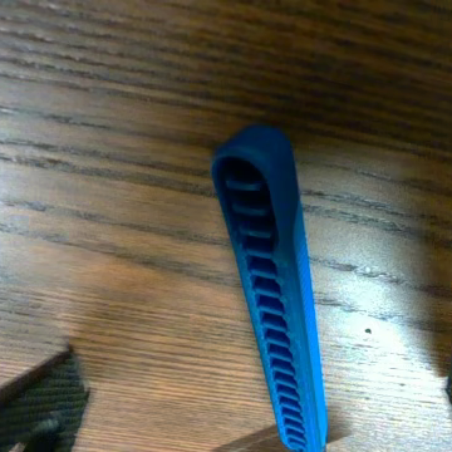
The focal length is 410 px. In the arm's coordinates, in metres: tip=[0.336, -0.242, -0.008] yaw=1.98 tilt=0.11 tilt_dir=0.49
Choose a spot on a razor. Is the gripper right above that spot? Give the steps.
Razor: pixel (276, 313)
Where the gripper would land: (268, 370)
Gap right in the image ≈ 0.001 m
Gap up in the image ≈ 0.028 m
Image right, in the arm's axes = (cos(yaw), sin(yaw)) = (cos(1.98), sin(1.98)) = (-0.398, 0.917)
Image up, in the arm's axes = (-sin(yaw), cos(yaw)) = (-0.917, -0.398)
Move = gap right · image right + gap up · image up = 0.001 · (-0.398, 0.917) + 0.028 · (-0.917, -0.398) = (-0.026, -0.010) m
New position = tip + move = (0.336, -0.242) + (-0.026, -0.010) = (0.310, -0.252) m
Distance to move = √((-0.026)² + (-0.010)²) = 0.028 m
Lined up (within 0.02 m)? 0.028 ≥ 0.02, so no
